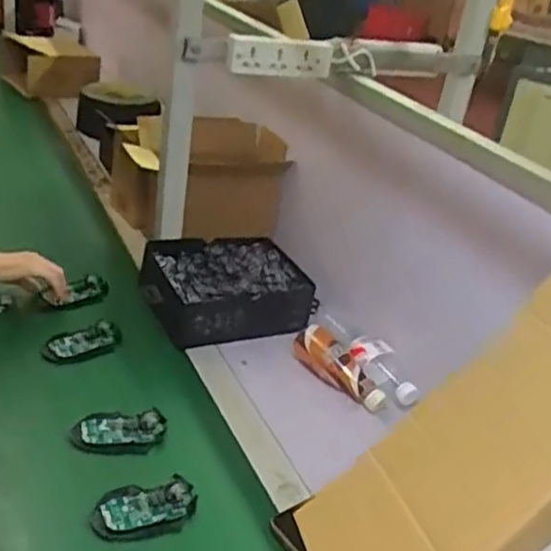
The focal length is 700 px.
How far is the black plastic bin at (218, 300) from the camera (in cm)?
115.8
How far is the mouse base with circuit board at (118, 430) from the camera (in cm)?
87.9
